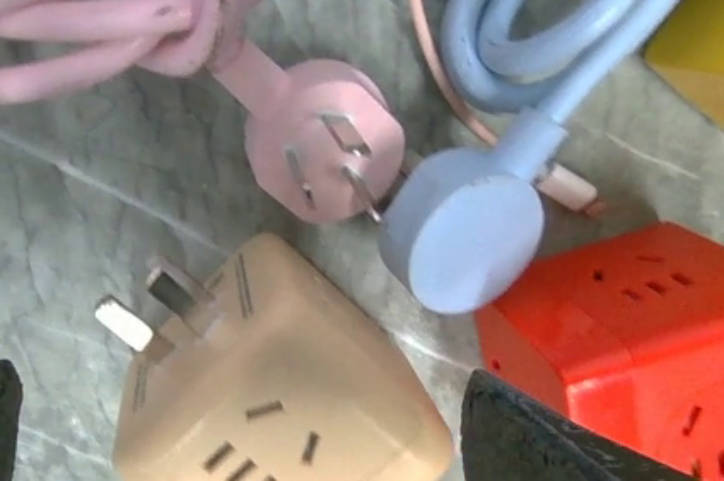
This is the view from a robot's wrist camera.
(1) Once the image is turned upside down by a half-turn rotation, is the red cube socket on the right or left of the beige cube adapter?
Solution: left
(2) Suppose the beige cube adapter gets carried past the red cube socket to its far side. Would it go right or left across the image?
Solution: right
